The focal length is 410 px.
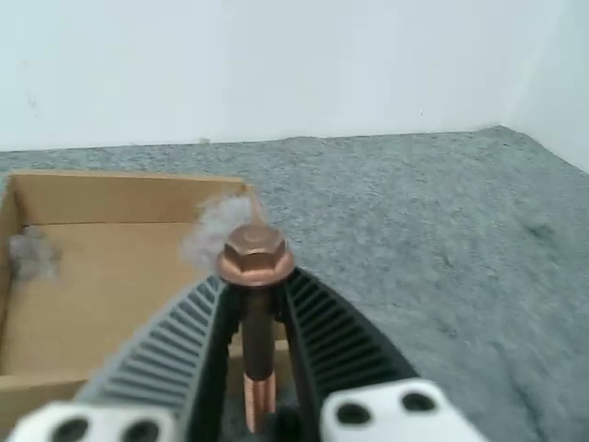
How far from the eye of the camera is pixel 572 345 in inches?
11.31

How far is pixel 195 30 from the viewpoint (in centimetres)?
35.8

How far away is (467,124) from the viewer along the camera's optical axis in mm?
586

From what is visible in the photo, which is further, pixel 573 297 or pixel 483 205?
pixel 483 205

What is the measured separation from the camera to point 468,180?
0.47 metres

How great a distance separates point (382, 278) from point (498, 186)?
9.98 inches

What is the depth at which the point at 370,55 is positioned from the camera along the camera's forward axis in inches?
17.63

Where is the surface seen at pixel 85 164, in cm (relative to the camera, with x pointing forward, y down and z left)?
(36.3, -5.2, 18.1)

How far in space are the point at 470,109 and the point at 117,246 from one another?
0.49 metres

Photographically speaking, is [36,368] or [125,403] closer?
[125,403]

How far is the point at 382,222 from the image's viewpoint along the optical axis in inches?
14.49

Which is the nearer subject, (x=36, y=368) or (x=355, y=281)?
(x=36, y=368)

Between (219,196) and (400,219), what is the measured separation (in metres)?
0.17

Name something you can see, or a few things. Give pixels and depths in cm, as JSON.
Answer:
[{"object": "copper bolt", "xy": [255, 254], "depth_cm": 11.6}]

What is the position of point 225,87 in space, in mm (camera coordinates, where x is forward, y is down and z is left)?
(401, -132, 65)

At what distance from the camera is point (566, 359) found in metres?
0.27

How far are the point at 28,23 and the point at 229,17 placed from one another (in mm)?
155

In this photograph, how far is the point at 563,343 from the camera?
28.6 cm
